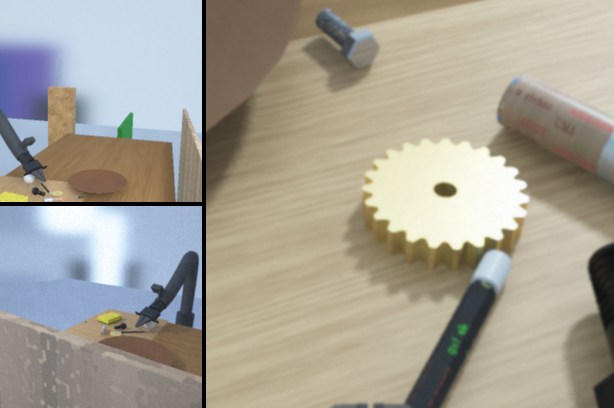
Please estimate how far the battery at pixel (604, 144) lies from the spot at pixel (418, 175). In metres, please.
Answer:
0.056m
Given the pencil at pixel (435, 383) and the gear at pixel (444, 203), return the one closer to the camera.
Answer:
the pencil
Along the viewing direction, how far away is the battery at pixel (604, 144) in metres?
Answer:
0.253m
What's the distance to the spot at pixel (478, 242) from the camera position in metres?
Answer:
0.227m
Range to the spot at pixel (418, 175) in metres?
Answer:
0.246m
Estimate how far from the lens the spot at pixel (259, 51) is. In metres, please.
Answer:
0.266m
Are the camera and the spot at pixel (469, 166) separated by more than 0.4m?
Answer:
no
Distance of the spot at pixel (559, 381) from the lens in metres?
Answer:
0.206m
